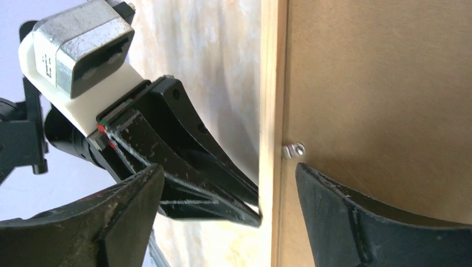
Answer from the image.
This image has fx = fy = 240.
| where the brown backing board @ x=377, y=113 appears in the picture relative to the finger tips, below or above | above |
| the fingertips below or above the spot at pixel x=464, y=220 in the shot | above |
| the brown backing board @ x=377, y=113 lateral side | right |
